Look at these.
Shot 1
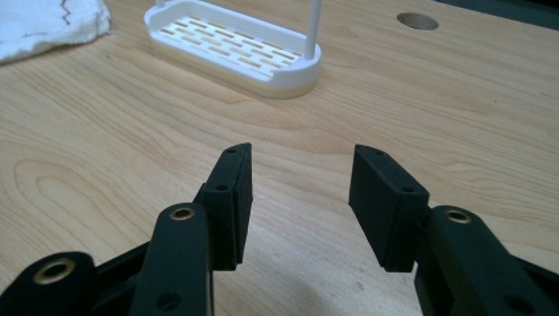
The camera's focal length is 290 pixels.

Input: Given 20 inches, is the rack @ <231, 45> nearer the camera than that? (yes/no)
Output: Yes.
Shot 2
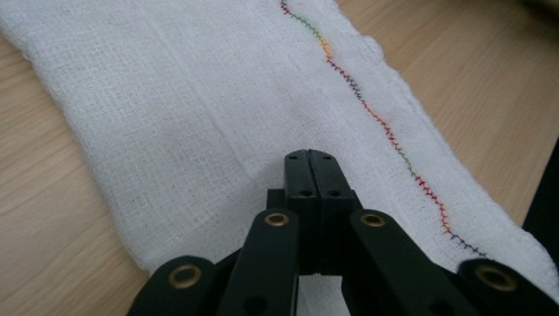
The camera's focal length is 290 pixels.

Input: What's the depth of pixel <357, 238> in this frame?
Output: 2.5 inches.
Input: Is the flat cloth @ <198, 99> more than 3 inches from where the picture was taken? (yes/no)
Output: Yes.
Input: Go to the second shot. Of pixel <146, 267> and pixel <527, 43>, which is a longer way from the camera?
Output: Pixel <527, 43>.
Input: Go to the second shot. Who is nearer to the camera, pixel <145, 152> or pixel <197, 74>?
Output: Pixel <145, 152>.
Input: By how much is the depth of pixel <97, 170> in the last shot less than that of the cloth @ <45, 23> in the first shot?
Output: 6.9 inches.
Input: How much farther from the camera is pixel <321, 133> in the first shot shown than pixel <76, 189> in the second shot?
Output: 3.9 inches.
